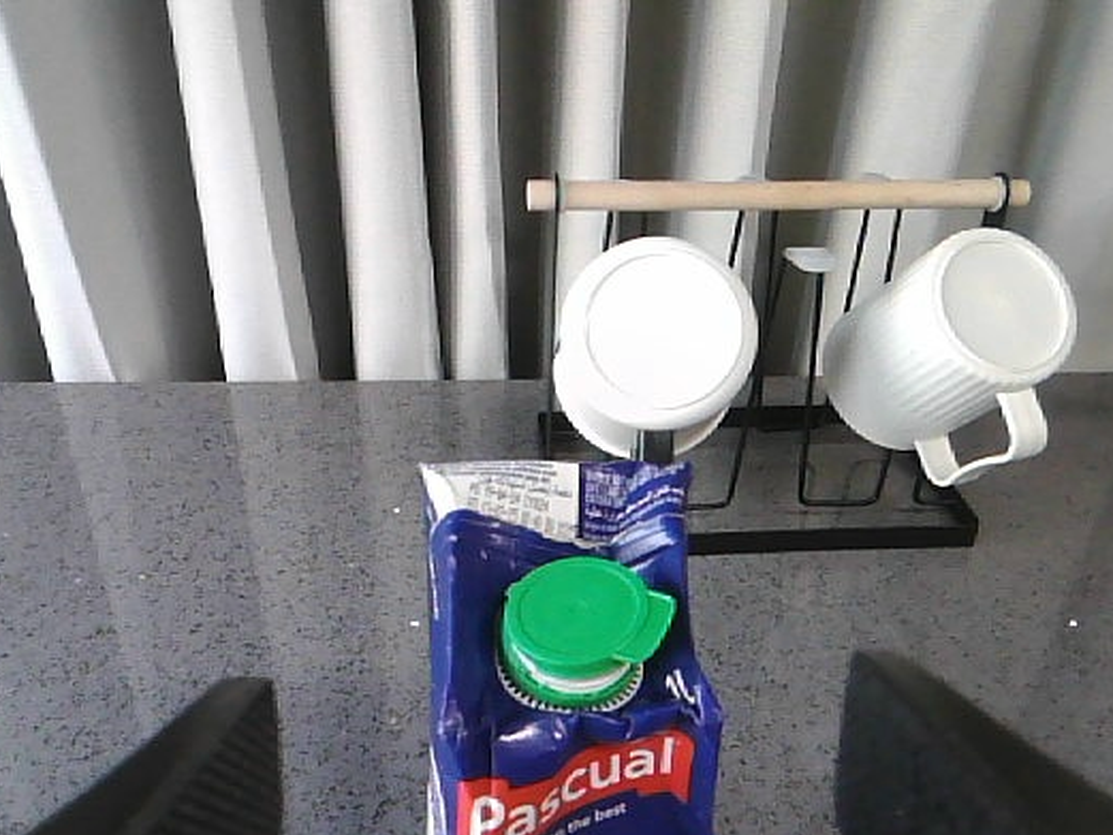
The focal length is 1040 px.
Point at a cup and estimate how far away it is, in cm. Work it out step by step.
Position in the image: (958, 340)
Endpoints: (869, 438), (1066, 288)
Size in the image = sqrt((1066 - 869)**2 + (438 - 288)**2) = 248 px
Actual size ~ 11.3 cm
Depth = focal length * actual size / size in the image = 1040 * 11.3 / 248 = 47.4 cm
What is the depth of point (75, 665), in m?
0.459
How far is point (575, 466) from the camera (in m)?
0.251
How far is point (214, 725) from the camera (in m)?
0.094
